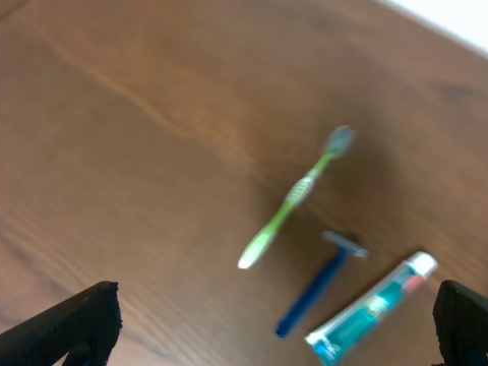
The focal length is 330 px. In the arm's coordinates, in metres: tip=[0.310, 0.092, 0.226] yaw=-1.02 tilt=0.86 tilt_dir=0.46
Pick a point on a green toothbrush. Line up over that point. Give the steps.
Green toothbrush: pixel (341, 138)
Spot straight below the gripper: (242, 315)
Error right in the image ~ 0.109 m
Error up in the image ~ 0.196 m
Image right, in the arm's axes = (cos(yaw), sin(yaw)) = (cos(-1.02), sin(-1.02)) = (0.523, -0.852)
Image up, in the arm's axes = (-sin(yaw), cos(yaw)) = (0.852, 0.523)
Move = error right * image right + error up * image up = 0.109 * (0.523, -0.852) + 0.196 * (0.852, 0.523) = (0.224, 0.010) m
Goal = tip + move = (0.310, 0.092) + (0.224, 0.010) = (0.534, 0.102) m
Length of the move = sqrt(0.224**2 + 0.010**2) = 0.224 m
Lined up before the move (within 0.02 m)? 0.224 >= 0.02, so no
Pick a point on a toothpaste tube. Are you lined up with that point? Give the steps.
Toothpaste tube: pixel (331, 341)
Spot straight below the gripper: (242, 315)
Error right in the image ~ 0.082 m
Error up in the image ~ -0.021 m
Image right, in the arm's axes = (cos(yaw), sin(yaw)) = (cos(-1.02), sin(-1.02)) = (0.523, -0.852)
Image up, in the arm's axes = (-sin(yaw), cos(yaw)) = (0.852, 0.523)
Move = error right * image right + error up * image up = 0.082 * (0.523, -0.852) + (-0.021) * (0.852, 0.523) = (0.025, -0.081) m
Goal = tip + move = (0.310, 0.092) + (0.025, -0.081) = (0.335, 0.011) m
Length of the move = sqrt(0.025**2 + (-0.081)**2) = 0.085 m
Lined up (within 0.02 m)? 0.085 >= 0.02, so no
